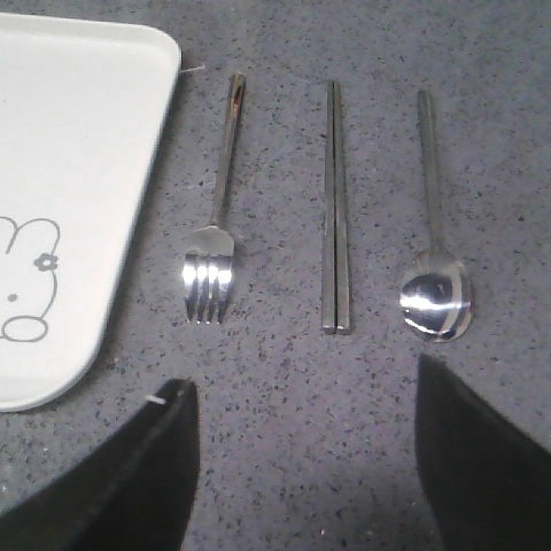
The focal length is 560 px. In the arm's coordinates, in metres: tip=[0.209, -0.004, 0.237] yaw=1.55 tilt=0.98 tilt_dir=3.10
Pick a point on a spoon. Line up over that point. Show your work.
Spoon: at (436, 286)
Spot straight below the gripper: (305, 538)
Offset right in the picture ~ 0.070 m
Offset up in the picture ~ 0.117 m
Picture right, in the arm's axes = (cos(yaw), sin(yaw)) = (cos(1.55), sin(1.55)) = (0.021, 1.000)
Picture up, in the arm's axes = (-sin(yaw), cos(yaw)) = (-1.000, 0.021)
Move = offset right * picture right + offset up * picture up = 0.070 * (0.021, 1.000) + 0.117 * (-1.000, 0.021) = (-0.116, 0.072) m
New position = tip + move = (0.209, -0.004) + (-0.116, 0.072) = (0.093, 0.068) m
Distance to move = sqrt((-0.116)**2 + 0.072**2) = 0.137 m
Lined up to begin with (within 0.02 m)? 0.137 >= 0.02, so no
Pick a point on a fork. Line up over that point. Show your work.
Fork: at (209, 247)
Spot straight below the gripper: (305, 538)
Offset right in the picture ~ -0.049 m
Offset up in the picture ~ 0.137 m
Picture right, in the arm's axes = (cos(yaw), sin(yaw)) = (cos(1.55), sin(1.55)) = (0.021, 1.000)
Picture up, in the arm's axes = (-sin(yaw), cos(yaw)) = (-1.000, 0.021)
Move = offset right * picture right + offset up * picture up = -0.049 * (0.021, 1.000) + 0.137 * (-1.000, 0.021) = (-0.138, -0.046) m
New position = tip + move = (0.209, -0.004) + (-0.138, -0.046) = (0.071, -0.050) m
Distance to move = sqrt((-0.138)**2 + (-0.046)**2) = 0.145 m
Lined up to begin with (within 0.02 m)? 0.145 >= 0.02, so no
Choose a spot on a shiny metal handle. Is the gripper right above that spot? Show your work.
Shiny metal handle: at (426, 119)
Spot straight below the gripper: (305, 538)
Offset right in the picture ~ 0.080 m
Offset up in the picture ~ 0.241 m
Picture right, in the arm's axes = (cos(yaw), sin(yaw)) = (cos(1.55), sin(1.55)) = (0.021, 1.000)
Picture up, in the arm's axes = (-sin(yaw), cos(yaw)) = (-1.000, 0.021)
Move = offset right * picture right + offset up * picture up = 0.080 * (0.021, 1.000) + 0.241 * (-1.000, 0.021) = (-0.239, 0.085) m
New position = tip + move = (0.209, -0.004) + (-0.239, 0.085) = (-0.030, 0.081) m
Distance to move = sqrt((-0.239)**2 + 0.085**2) = 0.254 m
Lined up (within 0.02 m)? 0.254 >= 0.02, so no
